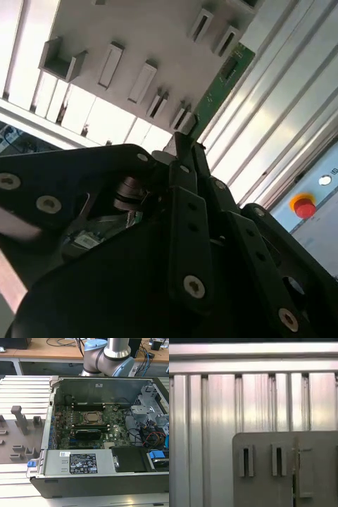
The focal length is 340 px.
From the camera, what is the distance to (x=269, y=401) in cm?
40.6

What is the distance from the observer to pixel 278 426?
40.0cm

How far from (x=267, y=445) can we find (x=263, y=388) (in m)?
0.068

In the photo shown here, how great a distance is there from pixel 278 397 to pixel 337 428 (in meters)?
0.079

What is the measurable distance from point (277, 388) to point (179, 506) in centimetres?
17.9

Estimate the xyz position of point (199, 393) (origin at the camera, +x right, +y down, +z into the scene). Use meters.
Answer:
(-0.063, -0.034, 0.408)

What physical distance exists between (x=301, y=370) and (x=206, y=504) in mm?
194

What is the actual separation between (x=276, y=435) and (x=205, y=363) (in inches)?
4.74

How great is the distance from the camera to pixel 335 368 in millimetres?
405

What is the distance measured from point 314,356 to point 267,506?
188 millimetres

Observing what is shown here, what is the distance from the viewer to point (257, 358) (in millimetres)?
416

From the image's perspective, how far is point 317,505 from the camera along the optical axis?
379mm

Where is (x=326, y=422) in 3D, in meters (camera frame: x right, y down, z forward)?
(0.087, 0.001, 0.398)

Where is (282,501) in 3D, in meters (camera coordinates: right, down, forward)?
(0.034, 0.090, 0.381)

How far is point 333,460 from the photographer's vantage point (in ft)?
1.258

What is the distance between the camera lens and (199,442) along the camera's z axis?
0.401m

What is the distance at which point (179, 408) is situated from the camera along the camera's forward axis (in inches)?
16.00

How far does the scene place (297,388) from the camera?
40.4cm
